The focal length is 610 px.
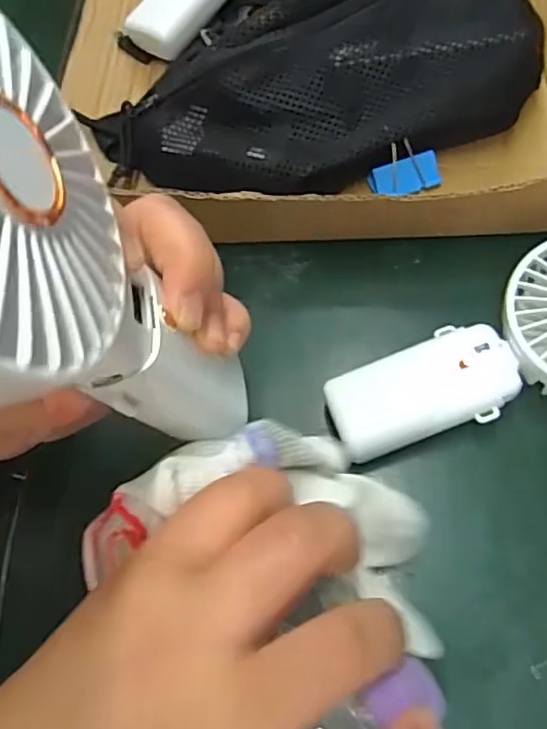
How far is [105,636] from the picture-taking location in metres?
0.163

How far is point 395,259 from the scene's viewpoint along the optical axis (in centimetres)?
36.5

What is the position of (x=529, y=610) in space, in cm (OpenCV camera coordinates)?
(12.0, 11.1, 28.2)

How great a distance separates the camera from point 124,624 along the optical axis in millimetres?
163

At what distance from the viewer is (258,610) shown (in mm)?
161

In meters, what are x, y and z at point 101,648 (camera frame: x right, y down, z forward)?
(-0.042, 0.070, 0.161)

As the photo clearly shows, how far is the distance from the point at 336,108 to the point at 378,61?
4.1 cm

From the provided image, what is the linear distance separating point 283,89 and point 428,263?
0.442 feet

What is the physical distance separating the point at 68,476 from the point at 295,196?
0.204 m

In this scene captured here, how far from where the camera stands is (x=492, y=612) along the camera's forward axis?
0.925ft

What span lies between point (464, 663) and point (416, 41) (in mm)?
338

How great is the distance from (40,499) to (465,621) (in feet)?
0.769

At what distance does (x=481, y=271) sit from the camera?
1.151 feet

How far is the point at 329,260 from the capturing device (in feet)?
1.218

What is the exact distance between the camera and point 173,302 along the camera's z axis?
191mm

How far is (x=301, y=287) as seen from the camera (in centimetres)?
37.0

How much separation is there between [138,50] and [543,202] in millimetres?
307

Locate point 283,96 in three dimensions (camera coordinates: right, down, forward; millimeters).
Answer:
(9, -161, 355)
